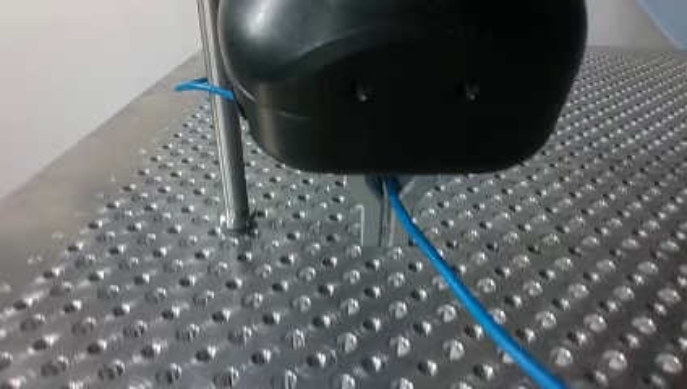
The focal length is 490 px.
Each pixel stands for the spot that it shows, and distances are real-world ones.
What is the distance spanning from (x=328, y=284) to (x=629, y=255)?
5.88 inches

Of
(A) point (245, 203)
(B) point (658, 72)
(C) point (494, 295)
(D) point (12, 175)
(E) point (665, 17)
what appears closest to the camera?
(C) point (494, 295)

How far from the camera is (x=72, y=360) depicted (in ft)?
0.574

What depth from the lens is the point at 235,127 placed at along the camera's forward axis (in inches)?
8.93

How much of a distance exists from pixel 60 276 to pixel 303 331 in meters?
0.111

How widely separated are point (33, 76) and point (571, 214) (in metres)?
1.269

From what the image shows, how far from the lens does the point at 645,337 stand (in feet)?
0.637

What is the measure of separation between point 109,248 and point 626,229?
0.262 meters

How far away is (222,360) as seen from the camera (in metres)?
0.177

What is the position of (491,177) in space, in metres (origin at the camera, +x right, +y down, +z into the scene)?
(0.090, -0.020, 0.311)

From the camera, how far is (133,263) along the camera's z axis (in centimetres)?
22.7

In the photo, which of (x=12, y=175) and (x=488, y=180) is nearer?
(x=488, y=180)

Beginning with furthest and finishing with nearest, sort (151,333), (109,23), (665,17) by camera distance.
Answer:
(109,23)
(665,17)
(151,333)

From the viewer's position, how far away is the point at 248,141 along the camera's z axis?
346mm

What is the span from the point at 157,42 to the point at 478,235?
104.5 centimetres

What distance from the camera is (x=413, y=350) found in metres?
0.184

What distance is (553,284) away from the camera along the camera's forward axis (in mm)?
221

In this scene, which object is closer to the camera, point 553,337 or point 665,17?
point 553,337

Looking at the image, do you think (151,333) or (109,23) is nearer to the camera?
(151,333)

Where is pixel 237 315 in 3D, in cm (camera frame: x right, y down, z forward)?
(-4.5, 4.2, 19.7)

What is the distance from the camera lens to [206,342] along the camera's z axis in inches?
7.25

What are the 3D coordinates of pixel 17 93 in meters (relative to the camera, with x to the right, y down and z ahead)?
(-0.792, -0.279, 1.175)

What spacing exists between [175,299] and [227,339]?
3.4 centimetres
